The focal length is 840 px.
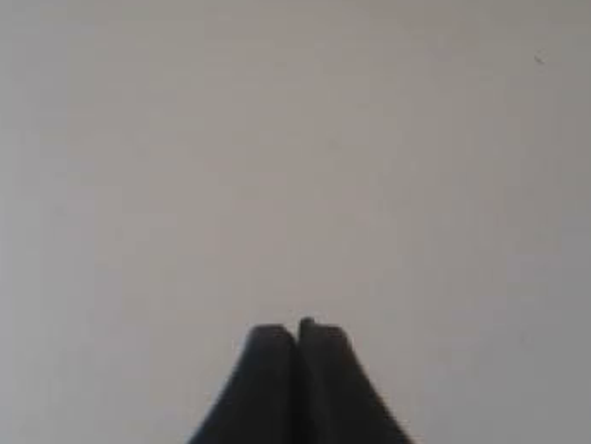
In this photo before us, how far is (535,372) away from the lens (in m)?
0.262

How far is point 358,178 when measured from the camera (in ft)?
1.052

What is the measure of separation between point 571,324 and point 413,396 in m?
0.062

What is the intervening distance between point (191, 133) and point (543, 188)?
0.453 ft

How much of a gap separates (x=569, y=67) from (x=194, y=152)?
178 mm

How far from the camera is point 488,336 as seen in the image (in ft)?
0.887

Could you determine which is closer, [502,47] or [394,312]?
[394,312]

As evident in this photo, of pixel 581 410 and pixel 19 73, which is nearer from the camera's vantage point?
pixel 581 410

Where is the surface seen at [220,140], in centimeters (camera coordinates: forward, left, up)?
(33.3, 3.0, 3.2)

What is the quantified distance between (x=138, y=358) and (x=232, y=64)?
6.35 inches

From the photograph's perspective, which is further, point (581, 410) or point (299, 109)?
point (299, 109)

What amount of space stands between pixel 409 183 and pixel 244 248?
72 mm

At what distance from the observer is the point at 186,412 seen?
0.799ft

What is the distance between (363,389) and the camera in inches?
3.86

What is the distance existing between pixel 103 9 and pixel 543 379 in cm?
26.1

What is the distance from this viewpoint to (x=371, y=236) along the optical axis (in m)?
0.298

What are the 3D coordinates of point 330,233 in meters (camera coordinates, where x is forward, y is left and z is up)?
(0.298, -0.012, -0.004)

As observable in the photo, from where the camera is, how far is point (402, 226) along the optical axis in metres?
0.304

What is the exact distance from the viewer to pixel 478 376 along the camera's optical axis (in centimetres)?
25.9

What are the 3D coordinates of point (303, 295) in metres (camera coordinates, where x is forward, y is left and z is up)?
(0.277, -0.002, -0.024)

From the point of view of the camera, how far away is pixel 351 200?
0.312 m
